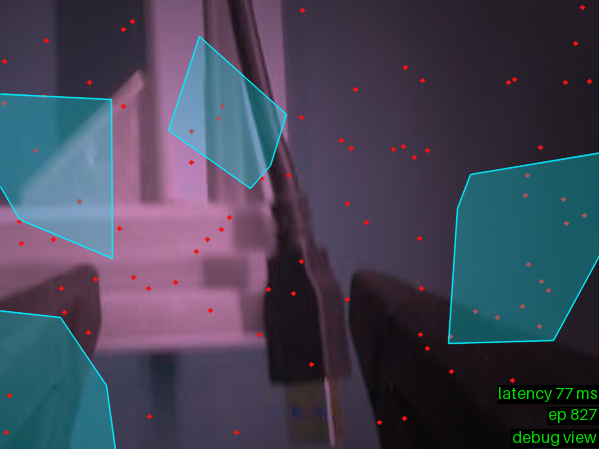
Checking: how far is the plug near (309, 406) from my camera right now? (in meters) It's roughly 0.198 meters from the lens.
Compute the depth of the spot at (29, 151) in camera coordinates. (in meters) Around 0.240 meters.
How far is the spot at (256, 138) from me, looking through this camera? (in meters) Somewhere near 0.227 meters.
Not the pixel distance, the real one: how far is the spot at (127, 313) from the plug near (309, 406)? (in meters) They're about 0.045 meters apart.
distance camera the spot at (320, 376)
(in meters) Estimated at 0.196 meters.
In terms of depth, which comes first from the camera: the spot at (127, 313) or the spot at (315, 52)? The spot at (127, 313) is the nearer one.
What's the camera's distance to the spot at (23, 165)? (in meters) About 0.239 meters.
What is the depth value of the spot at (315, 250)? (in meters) The depth is 0.203 meters.
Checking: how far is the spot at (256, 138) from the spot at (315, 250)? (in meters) ~0.036 meters
